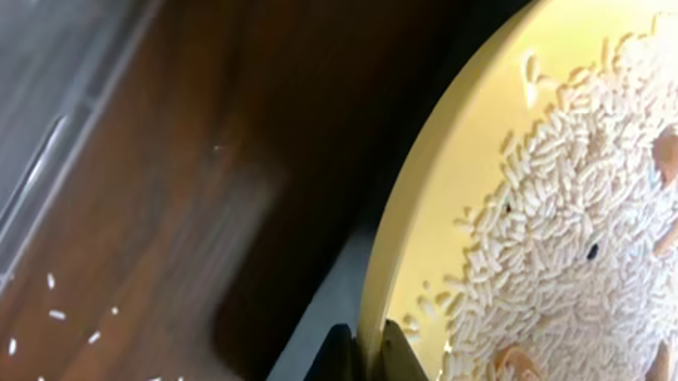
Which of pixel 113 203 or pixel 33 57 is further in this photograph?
pixel 113 203

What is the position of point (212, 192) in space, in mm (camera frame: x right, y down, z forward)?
(-55, 1, 214)

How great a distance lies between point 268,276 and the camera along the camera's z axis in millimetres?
229

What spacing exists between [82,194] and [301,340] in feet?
0.391

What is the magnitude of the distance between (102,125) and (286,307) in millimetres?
115

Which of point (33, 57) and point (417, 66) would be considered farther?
point (417, 66)

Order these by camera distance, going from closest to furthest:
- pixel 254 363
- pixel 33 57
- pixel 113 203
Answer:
pixel 33 57, pixel 113 203, pixel 254 363

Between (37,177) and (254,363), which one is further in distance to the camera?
(254,363)

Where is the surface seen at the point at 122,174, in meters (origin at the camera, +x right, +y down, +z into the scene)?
(-0.090, -0.007, 0.205)

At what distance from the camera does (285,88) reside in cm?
21.1

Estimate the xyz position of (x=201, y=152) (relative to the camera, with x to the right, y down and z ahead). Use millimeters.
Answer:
(-59, -16, 210)

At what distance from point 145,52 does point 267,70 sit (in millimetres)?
49

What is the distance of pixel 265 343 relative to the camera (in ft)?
0.774

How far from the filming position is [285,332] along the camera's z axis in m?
0.237

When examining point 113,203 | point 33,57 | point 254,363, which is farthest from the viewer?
point 254,363

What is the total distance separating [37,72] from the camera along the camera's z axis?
0.607 feet

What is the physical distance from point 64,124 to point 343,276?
0.136m

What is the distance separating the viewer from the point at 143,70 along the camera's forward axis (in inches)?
7.76

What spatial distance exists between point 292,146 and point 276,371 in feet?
0.368

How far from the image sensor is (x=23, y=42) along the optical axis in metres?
0.180

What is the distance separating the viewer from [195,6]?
0.196m

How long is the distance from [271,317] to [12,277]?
11.0cm

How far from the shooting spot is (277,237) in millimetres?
226
